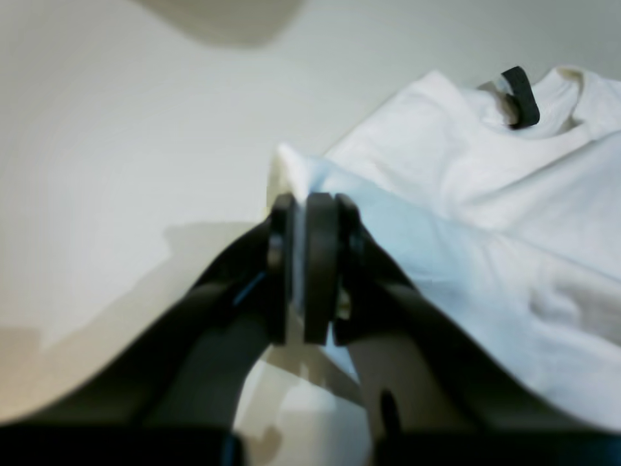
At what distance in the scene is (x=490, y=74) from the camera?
0.949 ft

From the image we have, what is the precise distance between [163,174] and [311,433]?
0.160 metres

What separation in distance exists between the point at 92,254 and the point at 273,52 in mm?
168

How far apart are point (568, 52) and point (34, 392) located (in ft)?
1.546

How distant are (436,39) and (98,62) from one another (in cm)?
24.5

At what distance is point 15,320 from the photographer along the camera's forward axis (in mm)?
161

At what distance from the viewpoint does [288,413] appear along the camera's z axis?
18.1cm

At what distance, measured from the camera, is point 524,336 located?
8.39 inches

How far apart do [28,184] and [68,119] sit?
0.134ft

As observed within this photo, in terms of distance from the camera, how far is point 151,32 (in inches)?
8.54

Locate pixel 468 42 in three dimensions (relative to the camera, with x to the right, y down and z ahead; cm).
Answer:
(13.2, -16.0, 29.3)

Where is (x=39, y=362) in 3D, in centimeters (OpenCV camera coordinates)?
(-12.3, 5.9, 15.9)

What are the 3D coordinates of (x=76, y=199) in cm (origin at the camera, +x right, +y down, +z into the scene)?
(-12.0, -1.7, 18.1)

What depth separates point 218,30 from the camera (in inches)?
9.07

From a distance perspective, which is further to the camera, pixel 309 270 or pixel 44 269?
pixel 44 269

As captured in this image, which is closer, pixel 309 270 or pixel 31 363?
pixel 309 270

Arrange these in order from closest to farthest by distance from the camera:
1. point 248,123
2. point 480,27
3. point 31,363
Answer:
point 31,363, point 248,123, point 480,27

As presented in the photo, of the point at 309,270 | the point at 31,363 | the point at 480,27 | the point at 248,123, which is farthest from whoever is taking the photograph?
the point at 480,27

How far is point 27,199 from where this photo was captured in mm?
175

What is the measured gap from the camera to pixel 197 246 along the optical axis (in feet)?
0.627

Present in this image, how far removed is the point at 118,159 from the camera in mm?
192

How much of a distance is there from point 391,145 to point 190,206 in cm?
12.7

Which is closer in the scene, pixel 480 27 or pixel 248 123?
pixel 248 123
